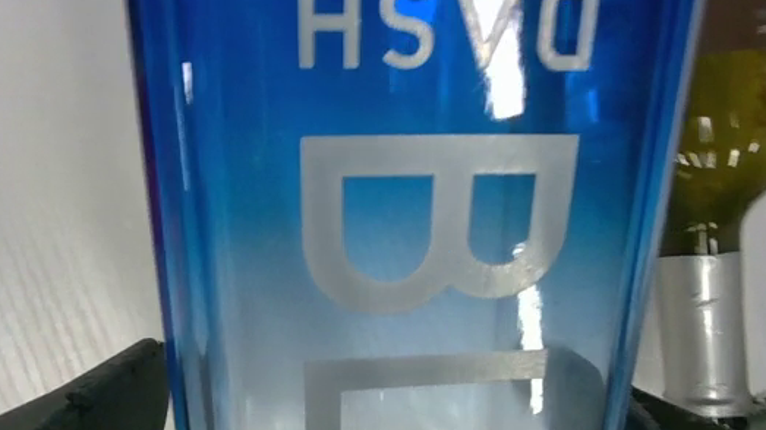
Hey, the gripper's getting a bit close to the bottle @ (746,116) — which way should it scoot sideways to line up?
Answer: right
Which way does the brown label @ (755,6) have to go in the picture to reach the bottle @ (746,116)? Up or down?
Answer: down
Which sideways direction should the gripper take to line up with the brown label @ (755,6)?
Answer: right
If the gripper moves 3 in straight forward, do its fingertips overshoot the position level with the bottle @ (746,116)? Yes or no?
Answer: no
